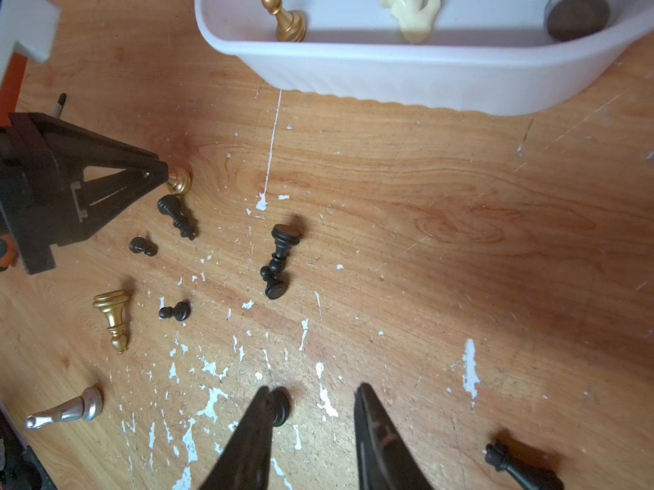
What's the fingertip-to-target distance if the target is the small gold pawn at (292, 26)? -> Approx. 236 millimetres.
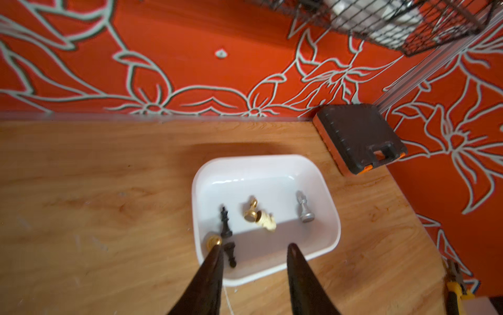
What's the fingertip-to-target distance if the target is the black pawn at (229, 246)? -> Approx. 209 millimetres.
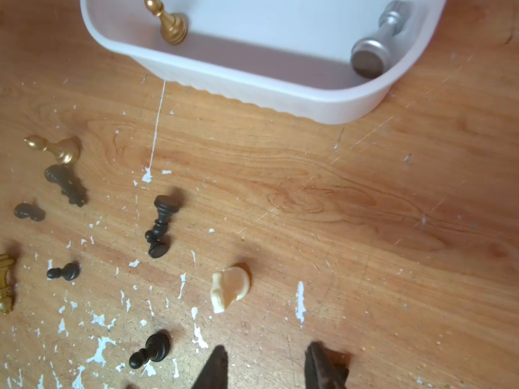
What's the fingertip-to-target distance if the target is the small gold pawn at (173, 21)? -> Approx. 265 millimetres.
